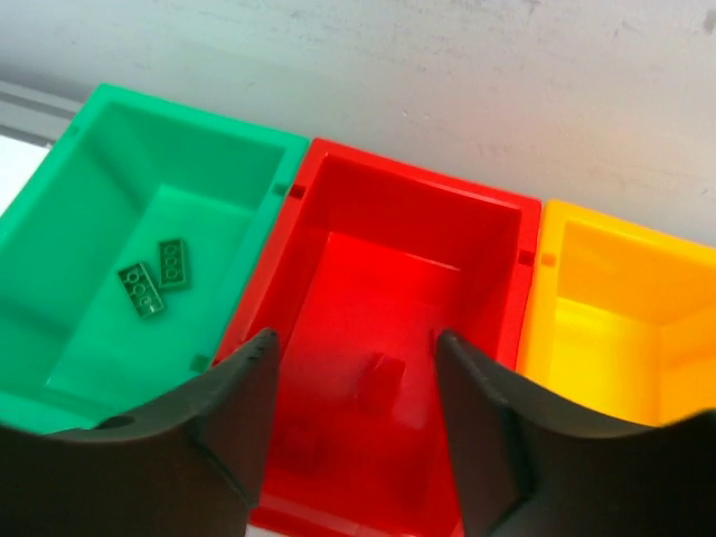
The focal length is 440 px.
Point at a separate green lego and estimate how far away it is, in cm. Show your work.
Position in the image: (135, 276)
Opposite edges: (129, 266), (153, 314)
Span in pixels = sqrt((153 - 129)**2 + (314 - 266)**2) = 54 px
True span ~ 3.2 cm
Distance from the camera = focal length * true span / span in pixels = 440 * 3.2 / 54 = 26.1 cm
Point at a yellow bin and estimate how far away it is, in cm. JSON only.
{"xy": [620, 332], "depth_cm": 26.7}
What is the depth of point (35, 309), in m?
0.221
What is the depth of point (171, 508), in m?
0.064
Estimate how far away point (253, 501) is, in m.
0.109
